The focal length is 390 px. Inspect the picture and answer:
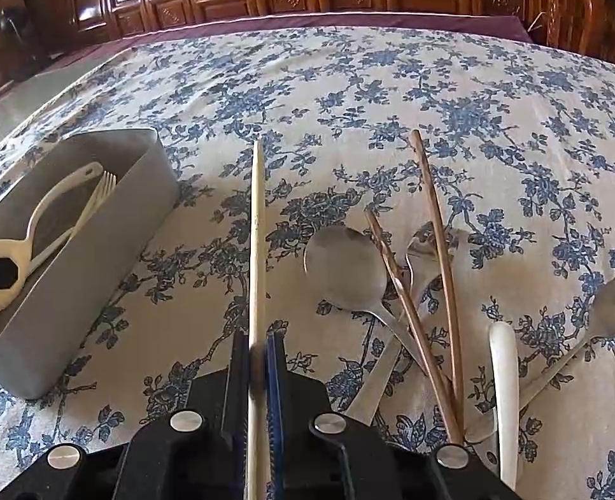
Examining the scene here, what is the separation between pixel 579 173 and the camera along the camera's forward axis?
0.262 metres

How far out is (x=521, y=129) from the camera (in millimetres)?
311

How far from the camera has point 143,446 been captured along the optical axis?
0.218 ft

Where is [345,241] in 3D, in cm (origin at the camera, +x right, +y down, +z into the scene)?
(2.3, -0.5, 23.7)

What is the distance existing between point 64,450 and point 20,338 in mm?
140

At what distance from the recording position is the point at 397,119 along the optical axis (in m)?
0.337

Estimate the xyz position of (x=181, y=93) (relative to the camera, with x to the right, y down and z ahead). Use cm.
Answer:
(-15.4, -19.7, 44.7)

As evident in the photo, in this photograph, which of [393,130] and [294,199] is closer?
[294,199]

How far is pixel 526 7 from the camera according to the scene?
86.6 centimetres

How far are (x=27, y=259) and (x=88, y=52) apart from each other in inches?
61.92

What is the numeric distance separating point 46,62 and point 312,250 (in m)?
1.931

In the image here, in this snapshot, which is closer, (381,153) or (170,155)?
(381,153)

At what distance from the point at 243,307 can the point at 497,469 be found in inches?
6.22

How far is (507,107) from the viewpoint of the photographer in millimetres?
340

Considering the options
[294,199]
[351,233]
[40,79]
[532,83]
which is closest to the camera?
[351,233]

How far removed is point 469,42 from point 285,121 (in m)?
0.338

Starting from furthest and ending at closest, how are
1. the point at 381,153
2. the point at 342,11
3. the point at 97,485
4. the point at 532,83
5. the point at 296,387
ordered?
1. the point at 342,11
2. the point at 532,83
3. the point at 381,153
4. the point at 296,387
5. the point at 97,485

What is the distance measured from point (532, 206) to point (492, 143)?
7.6 centimetres

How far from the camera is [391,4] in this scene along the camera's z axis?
1.020 metres

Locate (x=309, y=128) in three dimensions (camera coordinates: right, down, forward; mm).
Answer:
(3, -108, 337)

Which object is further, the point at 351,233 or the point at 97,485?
the point at 351,233

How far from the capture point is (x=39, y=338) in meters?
0.172

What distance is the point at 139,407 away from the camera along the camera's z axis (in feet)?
0.581
